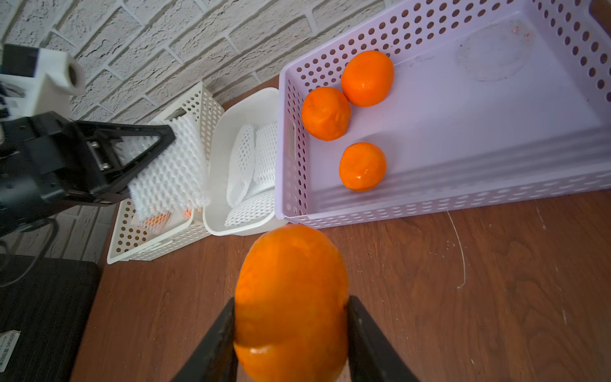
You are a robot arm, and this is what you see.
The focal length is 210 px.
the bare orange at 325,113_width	0.071 metres
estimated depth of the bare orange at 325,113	0.304 metres
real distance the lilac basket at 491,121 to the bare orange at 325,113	0.198 metres
